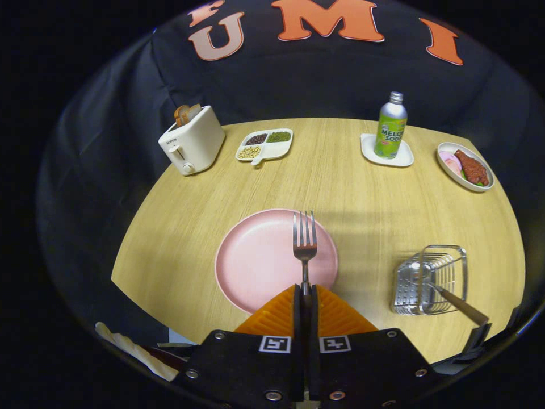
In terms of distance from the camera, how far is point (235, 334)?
6.5cm

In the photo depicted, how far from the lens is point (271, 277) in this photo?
27.7cm

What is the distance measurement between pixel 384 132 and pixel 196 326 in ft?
1.894

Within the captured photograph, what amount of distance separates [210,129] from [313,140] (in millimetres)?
307

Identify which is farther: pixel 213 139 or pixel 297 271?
pixel 213 139

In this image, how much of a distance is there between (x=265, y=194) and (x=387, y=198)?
0.254 meters

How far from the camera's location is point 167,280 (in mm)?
314

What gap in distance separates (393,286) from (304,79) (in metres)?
0.735

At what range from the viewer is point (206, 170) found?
520 mm

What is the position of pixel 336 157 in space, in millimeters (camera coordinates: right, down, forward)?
(152, -134, 423)

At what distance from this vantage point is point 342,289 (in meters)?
0.238

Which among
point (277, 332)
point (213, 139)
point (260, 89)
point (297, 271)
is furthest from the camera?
point (260, 89)

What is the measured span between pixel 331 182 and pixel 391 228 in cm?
16.7

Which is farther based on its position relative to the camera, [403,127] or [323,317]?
[403,127]

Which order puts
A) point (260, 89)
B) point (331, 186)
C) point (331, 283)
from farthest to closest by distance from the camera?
point (260, 89) → point (331, 186) → point (331, 283)

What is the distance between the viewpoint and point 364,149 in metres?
0.409

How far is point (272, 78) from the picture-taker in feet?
1.805

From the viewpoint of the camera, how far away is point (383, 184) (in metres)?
0.339

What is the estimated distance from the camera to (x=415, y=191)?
305 mm

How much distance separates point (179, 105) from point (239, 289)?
993mm

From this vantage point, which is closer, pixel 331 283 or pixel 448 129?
pixel 331 283

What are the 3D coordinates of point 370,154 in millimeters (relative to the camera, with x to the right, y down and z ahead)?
(233, -144, 394)

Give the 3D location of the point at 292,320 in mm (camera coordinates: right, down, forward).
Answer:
(8, 74, 85)
